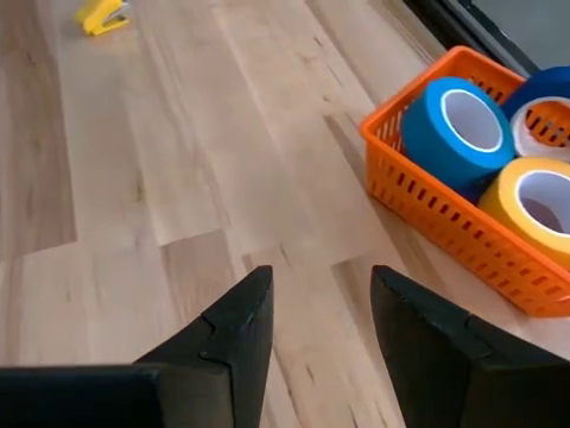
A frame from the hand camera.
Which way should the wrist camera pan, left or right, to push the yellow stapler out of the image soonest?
right

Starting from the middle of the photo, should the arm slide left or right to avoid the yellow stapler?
right

